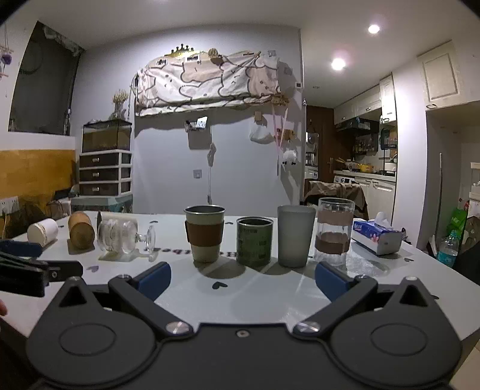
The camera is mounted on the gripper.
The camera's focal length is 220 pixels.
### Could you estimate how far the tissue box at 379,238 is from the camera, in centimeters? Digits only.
43.9

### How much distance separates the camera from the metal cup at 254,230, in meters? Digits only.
0.411

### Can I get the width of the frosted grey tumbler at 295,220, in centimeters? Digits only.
6.4

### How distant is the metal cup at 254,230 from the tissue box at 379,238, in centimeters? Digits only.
29.0

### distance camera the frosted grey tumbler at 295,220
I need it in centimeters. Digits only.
39.2

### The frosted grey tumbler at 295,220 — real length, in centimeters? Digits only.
12.3

